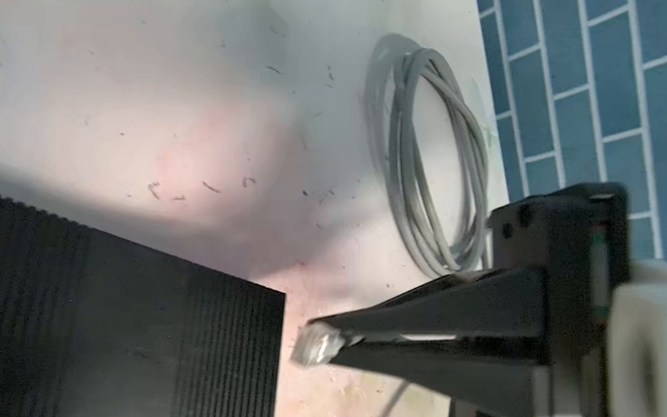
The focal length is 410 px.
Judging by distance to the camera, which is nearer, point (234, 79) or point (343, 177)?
point (234, 79)

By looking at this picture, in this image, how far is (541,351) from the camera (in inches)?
5.20

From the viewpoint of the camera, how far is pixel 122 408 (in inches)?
4.39

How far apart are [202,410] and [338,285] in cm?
13.7

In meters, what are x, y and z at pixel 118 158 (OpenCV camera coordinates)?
(-0.086, -0.019, 0.155)

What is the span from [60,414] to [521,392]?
13.7cm

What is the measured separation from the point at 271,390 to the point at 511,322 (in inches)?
3.70

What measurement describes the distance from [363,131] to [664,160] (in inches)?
17.04

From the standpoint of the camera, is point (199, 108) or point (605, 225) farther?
point (199, 108)

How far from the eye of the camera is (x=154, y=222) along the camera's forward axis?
0.532 ft

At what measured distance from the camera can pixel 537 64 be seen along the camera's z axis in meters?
0.62

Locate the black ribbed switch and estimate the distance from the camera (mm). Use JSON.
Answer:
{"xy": [40, 323], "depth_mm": 98}

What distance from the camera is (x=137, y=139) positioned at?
164 millimetres

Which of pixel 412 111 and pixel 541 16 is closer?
pixel 412 111

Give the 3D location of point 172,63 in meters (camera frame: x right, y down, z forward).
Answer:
(-0.074, -0.060, 0.186)

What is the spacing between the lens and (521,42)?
62.5cm

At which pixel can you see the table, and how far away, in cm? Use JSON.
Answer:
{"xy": [129, 78], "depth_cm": 16.7}

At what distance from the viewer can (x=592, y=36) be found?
58.7 centimetres

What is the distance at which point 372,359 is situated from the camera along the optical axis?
147mm
